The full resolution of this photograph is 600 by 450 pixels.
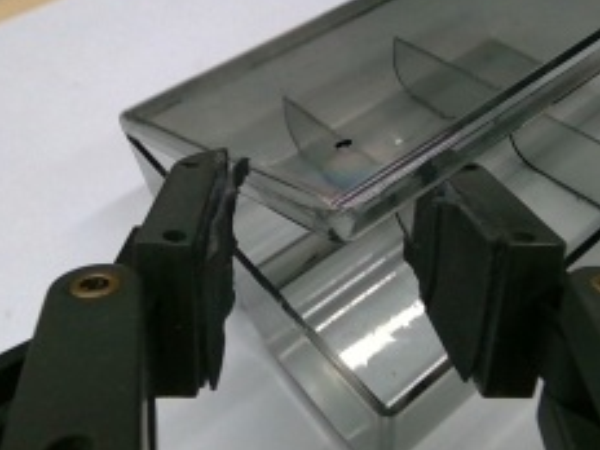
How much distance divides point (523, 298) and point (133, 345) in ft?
0.171

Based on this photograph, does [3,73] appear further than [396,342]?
Yes

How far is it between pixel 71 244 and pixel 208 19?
166mm

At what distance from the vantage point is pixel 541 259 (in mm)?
77

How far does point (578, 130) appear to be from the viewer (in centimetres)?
22.2

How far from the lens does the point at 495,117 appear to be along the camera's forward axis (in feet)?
0.394

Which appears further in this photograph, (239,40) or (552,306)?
(239,40)

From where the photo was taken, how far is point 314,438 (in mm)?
156

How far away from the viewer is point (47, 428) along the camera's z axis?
0.173 feet

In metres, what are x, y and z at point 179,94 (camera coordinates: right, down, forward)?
(-0.041, -0.044, 0.186)

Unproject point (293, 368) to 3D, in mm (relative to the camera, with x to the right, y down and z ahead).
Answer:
(-2, 39, 157)

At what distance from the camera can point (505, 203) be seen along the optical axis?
0.291ft

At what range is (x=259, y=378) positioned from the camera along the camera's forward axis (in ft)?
0.552

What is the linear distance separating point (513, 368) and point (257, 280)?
0.219ft

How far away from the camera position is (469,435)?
0.499 ft

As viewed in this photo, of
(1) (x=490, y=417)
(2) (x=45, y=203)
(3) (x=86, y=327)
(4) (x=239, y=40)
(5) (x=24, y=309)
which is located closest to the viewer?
(3) (x=86, y=327)

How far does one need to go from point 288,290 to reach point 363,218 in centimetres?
8.7

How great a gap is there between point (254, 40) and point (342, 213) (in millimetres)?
211

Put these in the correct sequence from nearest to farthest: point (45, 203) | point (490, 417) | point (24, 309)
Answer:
point (490, 417), point (24, 309), point (45, 203)

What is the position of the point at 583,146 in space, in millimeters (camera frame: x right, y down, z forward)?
(109, -30, 217)

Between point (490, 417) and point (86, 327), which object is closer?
point (86, 327)

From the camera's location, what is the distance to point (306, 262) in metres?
0.191

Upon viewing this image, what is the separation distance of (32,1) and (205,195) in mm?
398
